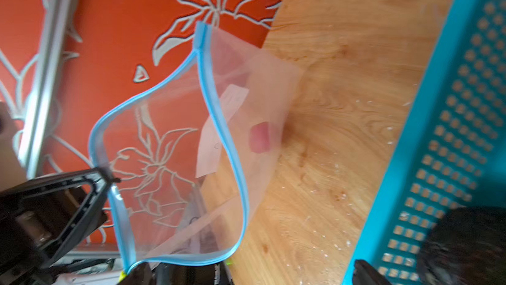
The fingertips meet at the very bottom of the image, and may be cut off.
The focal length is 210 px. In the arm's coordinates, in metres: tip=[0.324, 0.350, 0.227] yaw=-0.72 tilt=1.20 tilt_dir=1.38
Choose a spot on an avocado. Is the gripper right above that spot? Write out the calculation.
Avocado: at (480, 253)
Where the gripper would land: (413, 265)
Gap right in the picture ≈ 0.061 m
Gap up in the picture ≈ 0.007 m
Picture right, in the arm's axes = (cos(yaw), sin(yaw)) = (cos(-0.72), sin(-0.72)) = (0.752, -0.659)
Picture up, in the arm's axes = (-sin(yaw), cos(yaw)) = (0.659, 0.752)
Move = gap right · picture right + gap up · picture up = 0.061 · (0.752, -0.659) + 0.007 · (0.659, 0.752) = (0.050, -0.035) m
New position = tip + move = (0.324, 0.350) + (0.050, -0.035) = (0.374, 0.315) m
Length of the move = √(0.050² + (-0.035)²) = 0.061 m
Lined up (within 0.02 m)? 0.061 ≥ 0.02, so no
